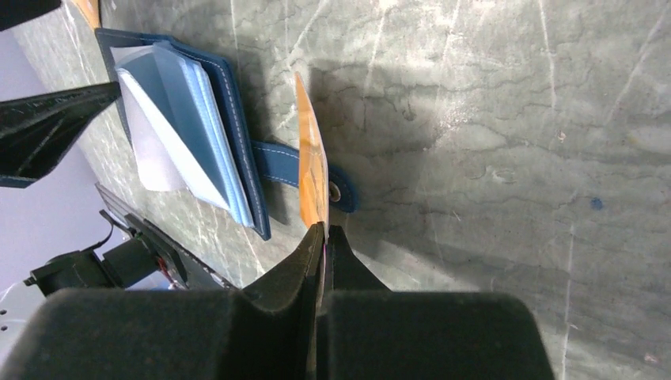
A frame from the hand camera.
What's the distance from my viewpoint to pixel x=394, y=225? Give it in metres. 0.139m
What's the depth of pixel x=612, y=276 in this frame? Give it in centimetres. 9.0cm
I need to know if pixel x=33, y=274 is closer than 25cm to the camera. No
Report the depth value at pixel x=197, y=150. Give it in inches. 7.2in
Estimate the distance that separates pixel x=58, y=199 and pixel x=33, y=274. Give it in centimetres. 32.0cm
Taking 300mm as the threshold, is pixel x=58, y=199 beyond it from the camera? Yes
